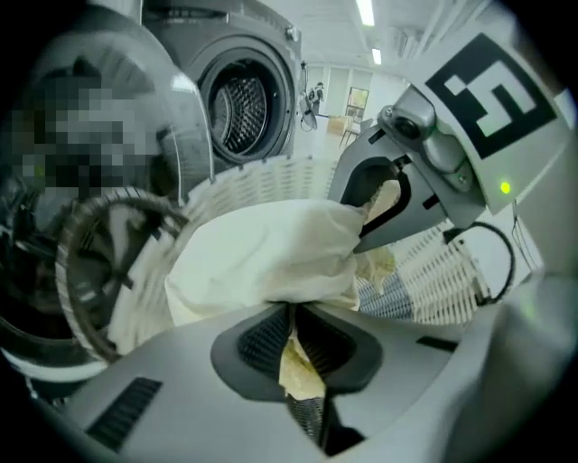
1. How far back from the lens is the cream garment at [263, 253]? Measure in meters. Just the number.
0.108
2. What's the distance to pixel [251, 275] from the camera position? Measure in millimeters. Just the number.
106
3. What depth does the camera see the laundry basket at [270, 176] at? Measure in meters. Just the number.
0.204
